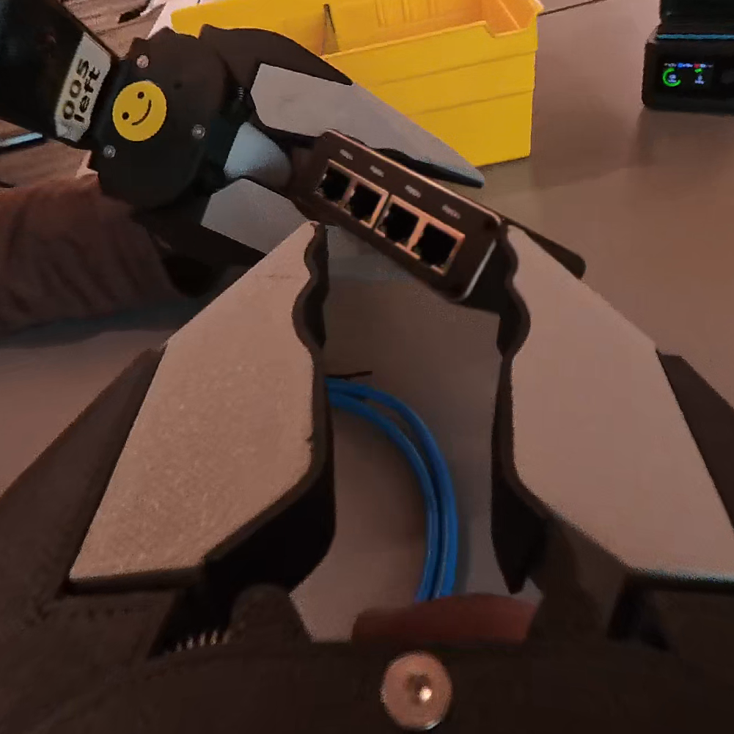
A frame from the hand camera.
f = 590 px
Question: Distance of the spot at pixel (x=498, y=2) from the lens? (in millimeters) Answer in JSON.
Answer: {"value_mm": 412}

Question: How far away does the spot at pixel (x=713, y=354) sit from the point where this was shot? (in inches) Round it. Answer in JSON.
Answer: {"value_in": 10}

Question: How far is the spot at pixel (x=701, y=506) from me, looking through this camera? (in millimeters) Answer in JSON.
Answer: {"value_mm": 70}

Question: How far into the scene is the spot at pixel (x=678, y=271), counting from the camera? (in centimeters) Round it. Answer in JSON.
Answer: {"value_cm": 29}

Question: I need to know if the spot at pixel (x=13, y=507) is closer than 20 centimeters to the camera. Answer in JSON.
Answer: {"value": true}

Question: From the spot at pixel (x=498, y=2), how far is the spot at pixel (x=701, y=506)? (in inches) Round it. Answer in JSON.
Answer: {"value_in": 18}

